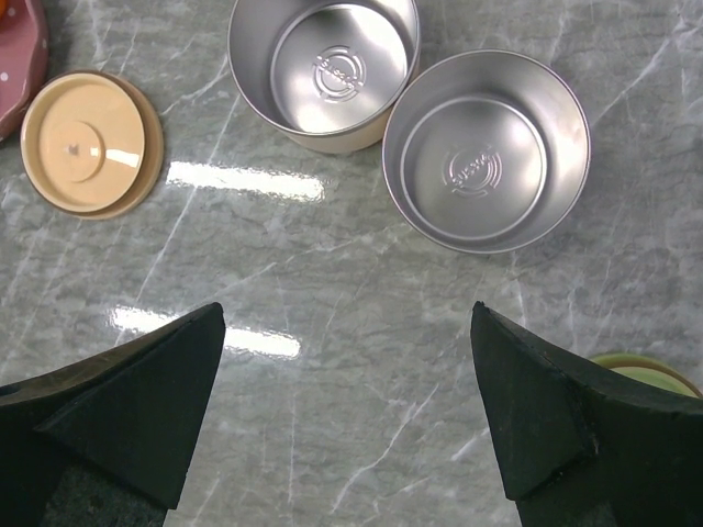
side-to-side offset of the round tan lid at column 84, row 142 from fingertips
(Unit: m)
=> left 0.210 meters
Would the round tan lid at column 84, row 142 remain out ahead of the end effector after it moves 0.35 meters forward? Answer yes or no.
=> no
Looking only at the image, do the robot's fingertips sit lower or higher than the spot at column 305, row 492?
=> higher
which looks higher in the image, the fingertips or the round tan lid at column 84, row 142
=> the round tan lid at column 84, row 142
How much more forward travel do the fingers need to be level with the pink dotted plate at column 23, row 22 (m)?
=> 0.272 meters
